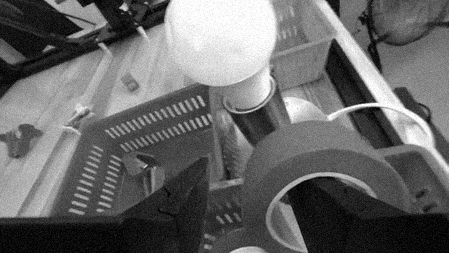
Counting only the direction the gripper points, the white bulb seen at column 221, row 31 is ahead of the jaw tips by 15 millimeters.
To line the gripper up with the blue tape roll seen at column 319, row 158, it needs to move 19 millimeters right.
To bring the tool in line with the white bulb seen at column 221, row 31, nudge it left.
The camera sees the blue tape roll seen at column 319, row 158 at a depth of 73 millimeters.
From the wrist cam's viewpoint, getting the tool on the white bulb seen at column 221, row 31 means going up.
